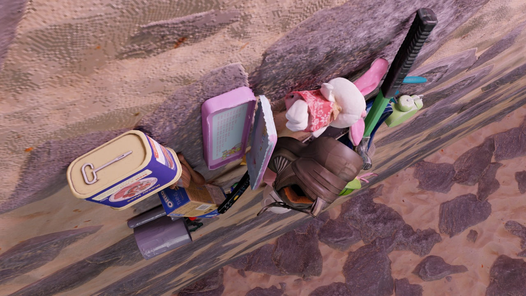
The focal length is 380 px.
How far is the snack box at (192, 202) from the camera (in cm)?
76.4
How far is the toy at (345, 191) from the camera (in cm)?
79.2
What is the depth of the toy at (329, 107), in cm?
59.7
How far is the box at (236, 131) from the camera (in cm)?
56.9
